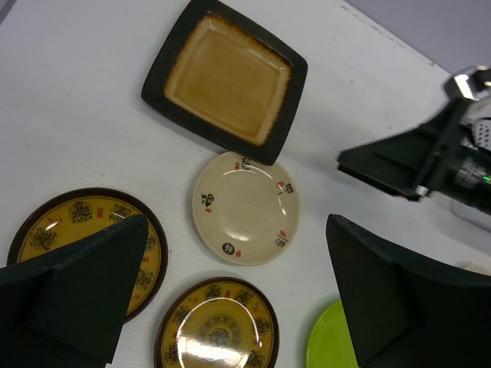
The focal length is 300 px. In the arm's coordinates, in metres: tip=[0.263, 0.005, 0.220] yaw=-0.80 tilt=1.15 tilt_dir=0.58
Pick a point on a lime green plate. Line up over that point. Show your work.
Lime green plate: at (330, 349)
Spot straight below the gripper: (169, 242)
Offset right in the picture ~ 0.219 m
Offset up in the picture ~ -0.142 m
Picture right, in the arm's axes = (cos(yaw), sin(yaw)) = (cos(-0.80), sin(-0.80)) = (0.697, -0.717)
Picture up, in the arm's axes = (-sin(yaw), cos(yaw)) = (0.717, 0.697)
Move = offset right * picture right + offset up * picture up = 0.219 * (0.697, -0.717) + (-0.142) * (0.717, 0.697) = (0.051, -0.256) m
New position = tip + move = (0.263, 0.005) + (0.051, -0.256) = (0.314, -0.251) m
Length of the move = sqrt(0.051**2 + (-0.256)**2) = 0.261 m
Lined up before the move (within 0.02 m)? 0.261 >= 0.02, so no
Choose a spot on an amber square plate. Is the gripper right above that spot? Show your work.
Amber square plate: at (225, 80)
Spot straight below the gripper: (169, 242)
Offset right in the picture ~ 0.065 m
Offset up in the picture ~ 0.224 m
Picture right, in the arm's axes = (cos(yaw), sin(yaw)) = (cos(-0.80), sin(-0.80)) = (0.697, -0.717)
Picture up, in the arm's axes = (-sin(yaw), cos(yaw)) = (0.717, 0.697)
Move = offset right * picture right + offset up * picture up = 0.065 * (0.697, -0.717) + 0.224 * (0.717, 0.697) = (0.206, 0.110) m
New position = tip + move = (0.263, 0.005) + (0.206, 0.110) = (0.469, 0.115) m
Length of the move = sqrt(0.206**2 + 0.110**2) = 0.234 m
Lined up (within 0.02 m)? 0.234 >= 0.02, so no
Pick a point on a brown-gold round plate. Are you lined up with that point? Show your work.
Brown-gold round plate: at (220, 325)
Spot straight below the gripper: (169, 242)
Offset right in the picture ~ 0.064 m
Offset up in the picture ~ -0.097 m
Picture right, in the arm's axes = (cos(yaw), sin(yaw)) = (cos(-0.80), sin(-0.80)) = (0.697, -0.717)
Picture up, in the arm's axes = (-sin(yaw), cos(yaw)) = (0.717, 0.697)
Move = offset right * picture right + offset up * picture up = 0.064 * (0.697, -0.717) + (-0.097) * (0.717, 0.697) = (-0.025, -0.113) m
New position = tip + move = (0.263, 0.005) + (-0.025, -0.113) = (0.238, -0.108) m
Length of the move = sqrt((-0.025)**2 + (-0.113)**2) = 0.116 m
Lined up (within 0.02 m)? 0.116 >= 0.02, so no
